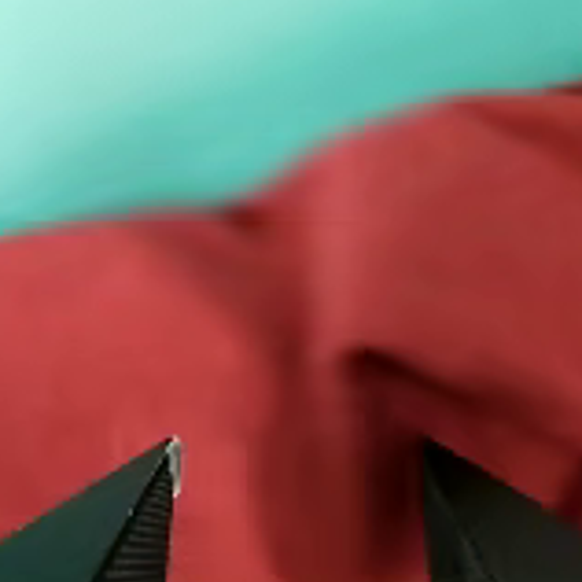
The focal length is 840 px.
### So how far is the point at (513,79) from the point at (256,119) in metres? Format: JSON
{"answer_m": 0.090}

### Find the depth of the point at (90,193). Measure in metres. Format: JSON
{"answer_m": 0.334}

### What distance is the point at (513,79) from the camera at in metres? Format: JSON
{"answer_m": 0.264}

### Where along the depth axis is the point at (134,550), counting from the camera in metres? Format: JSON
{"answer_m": 0.134}

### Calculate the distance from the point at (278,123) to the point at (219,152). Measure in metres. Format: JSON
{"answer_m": 0.025}

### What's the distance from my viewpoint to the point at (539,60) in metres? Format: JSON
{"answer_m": 0.261}

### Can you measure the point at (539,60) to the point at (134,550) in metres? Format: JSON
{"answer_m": 0.196}

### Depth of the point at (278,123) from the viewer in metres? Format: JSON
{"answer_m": 0.299}

